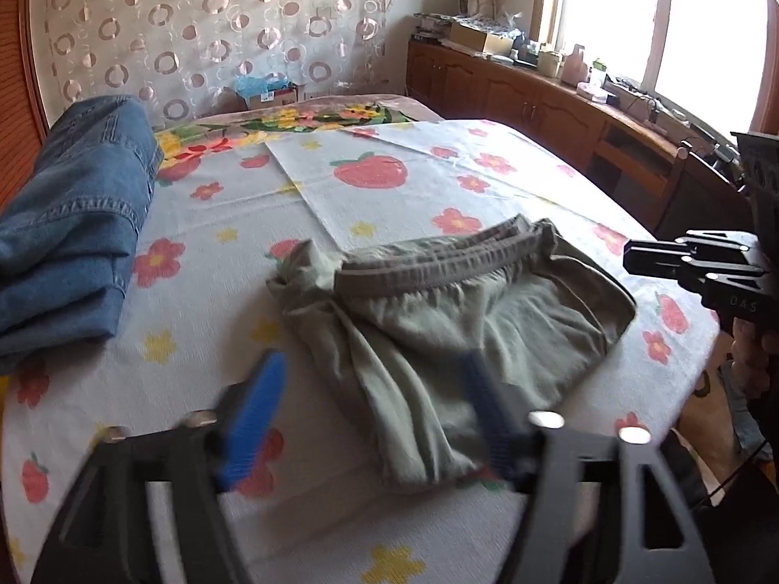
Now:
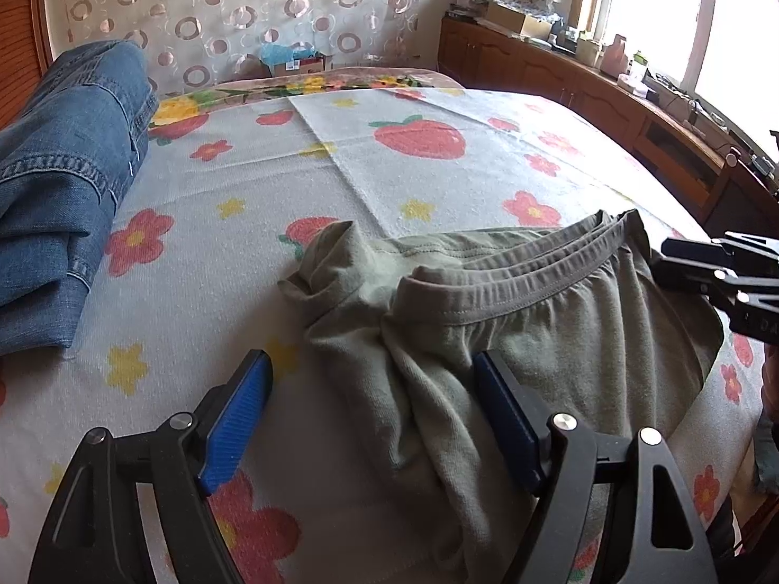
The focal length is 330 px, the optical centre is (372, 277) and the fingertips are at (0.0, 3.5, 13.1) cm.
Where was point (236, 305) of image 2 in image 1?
[237, 299]
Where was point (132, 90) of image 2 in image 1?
[145, 145]
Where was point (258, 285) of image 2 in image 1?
[252, 285]
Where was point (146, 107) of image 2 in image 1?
[156, 157]
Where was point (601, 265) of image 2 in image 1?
[507, 261]
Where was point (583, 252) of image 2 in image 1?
[492, 251]
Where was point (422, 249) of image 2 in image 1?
[363, 256]
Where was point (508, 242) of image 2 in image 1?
[430, 246]
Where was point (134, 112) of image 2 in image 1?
[148, 163]
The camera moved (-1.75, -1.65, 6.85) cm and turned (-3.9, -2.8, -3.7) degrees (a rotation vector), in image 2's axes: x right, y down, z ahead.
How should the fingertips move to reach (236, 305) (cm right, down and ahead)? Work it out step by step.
Match in image 1: (237, 299)
Lens distortion: small
Corrected for the turn = (237, 299) rotated by (3.9, 2.8, 3.7) degrees = (255, 268)
Disparity in y = 268 - 305 = -37 px
Pixels from centre = 268 - 277 = -9 px
Depth = (focal length * move down - pixels from centre * move ahead) / disparity = (330 * (-1.65) - (-9) * 6.85) / (-37) = (-544.5 - (-61.65)) / (-37) = -482.85 / (-37) = 13.1 cm
Right of the camera ≈ -5.7 cm
Down from the camera ≈ 1.2 cm
Offset = (right, down, depth) - fingertips = (-5.7, 1.2, 13.1) - (0.0, 3.5, 13.1) = (-5.7, -2.3, 0.0) cm
Between the fingers? no
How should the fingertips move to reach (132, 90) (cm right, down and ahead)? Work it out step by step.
Match in image 1: (145, 145)
Lens distortion: too large to triangulate
Estimated depth ≈ 14.4 cm
Right of the camera ≈ -15.6 cm
Down from the camera ≈ -12.2 cm
Offset = (right, down, depth) - fingertips = (-15.6, -12.2, 14.4) - (0.0, 3.5, 13.1) = (-15.6, -15.7, 1.3) cm
Between the fingers? no
